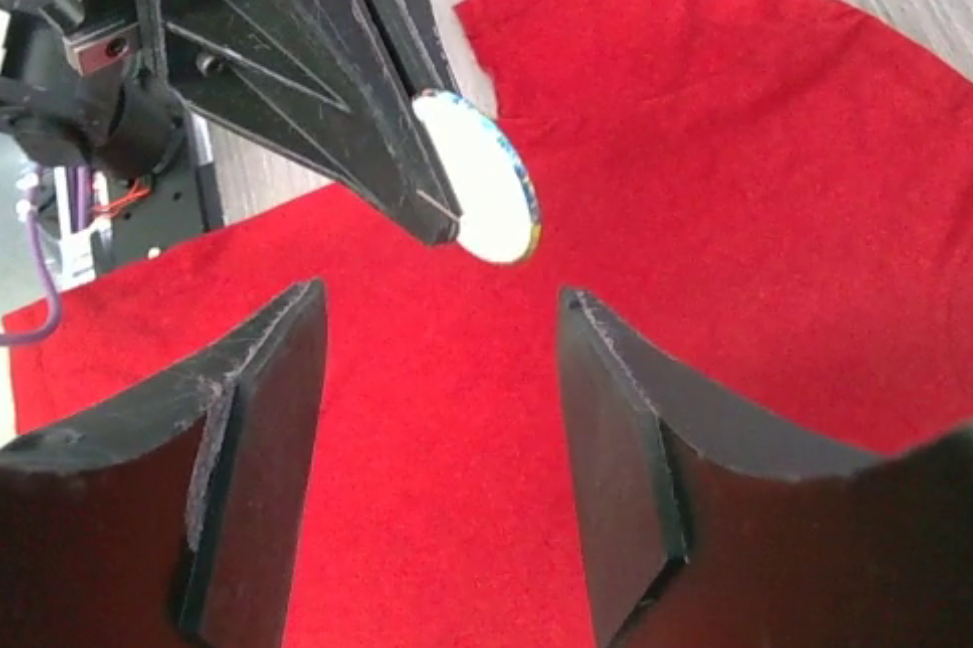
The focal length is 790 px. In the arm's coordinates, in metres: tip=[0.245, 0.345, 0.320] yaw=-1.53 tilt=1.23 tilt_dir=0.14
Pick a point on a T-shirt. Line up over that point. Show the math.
T-shirt: pixel (772, 180)
Going straight down, the gripper lands at: (590, 423)
Gap right in the picture ≈ 0.106 m
Gap up in the picture ≈ 0.127 m
Picture right, in the arm's axes = (cos(yaw), sin(yaw)) = (cos(-1.53), sin(-1.53)) = (0.041, -0.999)
Picture up, in the arm's axes = (-sin(yaw), cos(yaw)) = (0.999, 0.041)
Move = gap right × picture right + gap up × picture up = 0.106 × (0.041, -0.999) + 0.127 × (0.999, 0.041) = (0.131, -0.101) m
Target = tip + move = (0.245, 0.345) + (0.131, -0.101) = (0.376, 0.244) m
Distance to move = √(0.131² + (-0.101)²) = 0.165 m
Lined up to begin with (within 0.02 m)? 0.165 ≥ 0.02, so no
